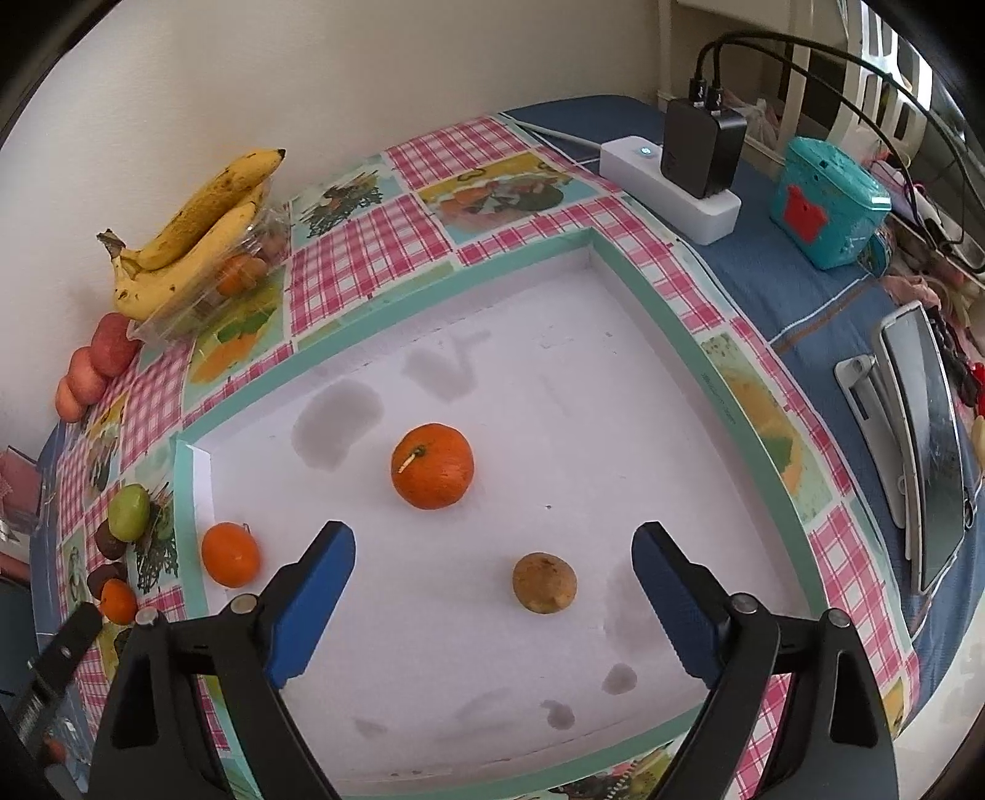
Operator: Sliding the fruit group seen at (432,468) straight sideways in the image until it meets the power strip seen at (631,162), which direction would it travel: right or left?
Robot: Right.
Operator: Which is nearer to bumping into the top border of the picture: the power strip seen at (631,162) or the fruit group seen at (432,468)?
Robot: The power strip.
Operator: If they were matching objects, which would take up more pixels in this wrist-camera shot, the fruit group seen at (432,468) or the power strip seen at (631,162)?
Robot: The fruit group.
Operator: If the power strip seen at (631,162) is dragged toward the fruit group seen at (432,468), which side of the power strip seen at (631,162) trails, left or right?
Robot: Right.
Operator: Would the fruit group seen at (432,468) need a longer hook than the power strip seen at (631,162) to pull it in to the camera?
Robot: No.
